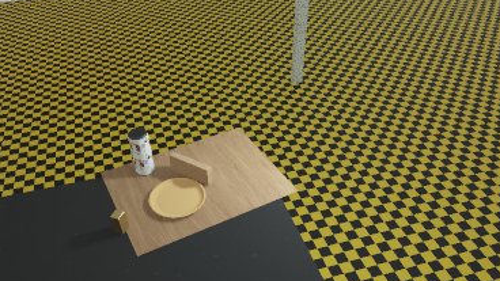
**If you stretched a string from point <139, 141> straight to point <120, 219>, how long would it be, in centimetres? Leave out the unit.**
22.2

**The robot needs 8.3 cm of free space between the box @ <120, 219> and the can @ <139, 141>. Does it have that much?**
yes

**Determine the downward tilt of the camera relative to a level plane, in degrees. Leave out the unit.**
37

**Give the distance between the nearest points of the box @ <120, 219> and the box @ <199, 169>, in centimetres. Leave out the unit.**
22.2

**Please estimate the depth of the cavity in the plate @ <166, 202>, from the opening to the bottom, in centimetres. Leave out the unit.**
0.9

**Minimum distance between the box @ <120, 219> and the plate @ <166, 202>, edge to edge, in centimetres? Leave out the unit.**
7.0

